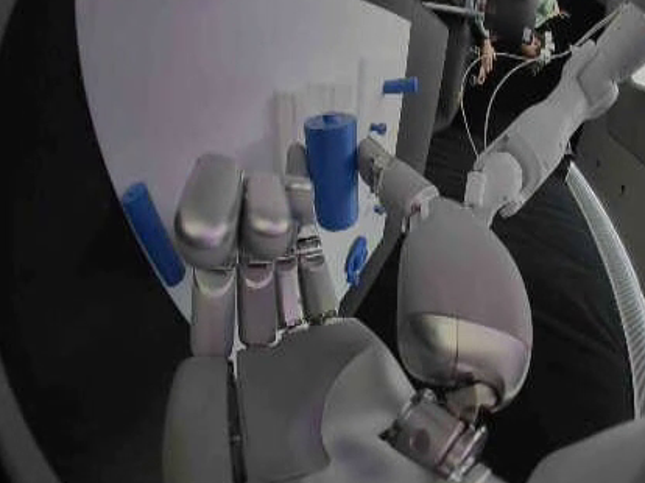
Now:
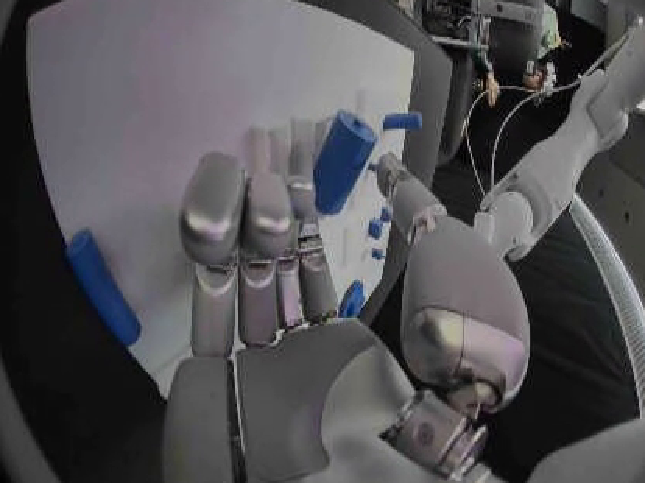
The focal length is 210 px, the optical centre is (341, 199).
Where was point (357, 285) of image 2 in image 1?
[361, 240]
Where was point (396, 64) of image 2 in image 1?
[393, 34]
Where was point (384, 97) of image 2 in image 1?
[382, 64]
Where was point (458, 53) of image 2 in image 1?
[455, 21]
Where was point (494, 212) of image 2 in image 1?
[486, 172]
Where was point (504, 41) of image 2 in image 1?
[500, 8]
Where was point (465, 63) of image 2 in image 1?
[461, 29]
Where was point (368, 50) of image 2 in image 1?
[366, 22]
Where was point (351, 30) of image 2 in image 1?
[351, 5]
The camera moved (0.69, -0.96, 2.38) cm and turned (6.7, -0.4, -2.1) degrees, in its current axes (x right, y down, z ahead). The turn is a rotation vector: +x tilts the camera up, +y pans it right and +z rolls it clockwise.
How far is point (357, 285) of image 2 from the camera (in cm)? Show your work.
Same point in image 1: (361, 240)
Lens distortion: too large to triangulate
Estimated depth ≈ 31.5 cm
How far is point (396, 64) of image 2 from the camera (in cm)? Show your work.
Same point in image 1: (393, 34)
Lens distortion: too large to triangulate
Estimated depth ≈ 24.1 cm
